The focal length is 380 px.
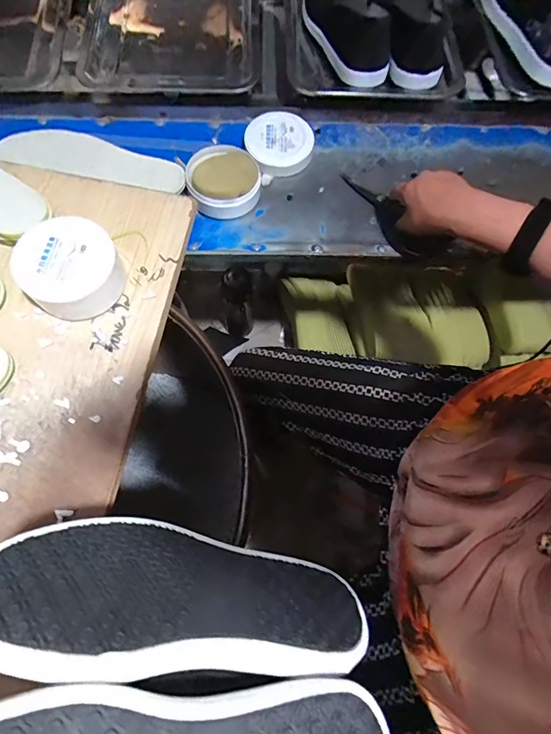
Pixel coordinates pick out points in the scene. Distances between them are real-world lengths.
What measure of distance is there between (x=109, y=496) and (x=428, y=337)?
0.771 metres

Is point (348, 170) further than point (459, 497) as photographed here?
Yes

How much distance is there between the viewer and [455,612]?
230 mm

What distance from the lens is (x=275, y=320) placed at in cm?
119.0

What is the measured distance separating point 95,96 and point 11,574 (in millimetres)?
696

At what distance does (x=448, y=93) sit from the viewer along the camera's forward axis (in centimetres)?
57.4

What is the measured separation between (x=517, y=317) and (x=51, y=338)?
858 millimetres

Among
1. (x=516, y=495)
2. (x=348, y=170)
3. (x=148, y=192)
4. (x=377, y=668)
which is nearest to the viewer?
(x=516, y=495)

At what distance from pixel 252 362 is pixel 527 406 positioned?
1.260 feet

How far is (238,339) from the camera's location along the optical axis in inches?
42.47

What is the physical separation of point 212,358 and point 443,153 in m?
0.502

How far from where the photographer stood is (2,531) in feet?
1.182

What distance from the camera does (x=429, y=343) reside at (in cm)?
91.4

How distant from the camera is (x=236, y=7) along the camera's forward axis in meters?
0.653

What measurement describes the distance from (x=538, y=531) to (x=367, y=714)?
0.150 meters

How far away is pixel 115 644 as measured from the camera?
0.210 m

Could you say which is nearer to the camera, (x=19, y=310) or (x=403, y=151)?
(x=19, y=310)

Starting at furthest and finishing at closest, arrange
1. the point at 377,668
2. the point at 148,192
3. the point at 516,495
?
the point at 148,192 → the point at 377,668 → the point at 516,495

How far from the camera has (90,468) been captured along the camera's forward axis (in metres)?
0.389

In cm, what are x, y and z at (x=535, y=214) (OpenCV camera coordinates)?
(26.8, -15.7, 39.4)

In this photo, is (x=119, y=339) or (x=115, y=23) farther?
(x=115, y=23)

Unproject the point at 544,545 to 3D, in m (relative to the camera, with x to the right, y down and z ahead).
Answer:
(0.149, 0.099, 0.212)

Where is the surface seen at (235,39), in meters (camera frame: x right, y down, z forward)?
(-0.066, -0.534, 0.625)
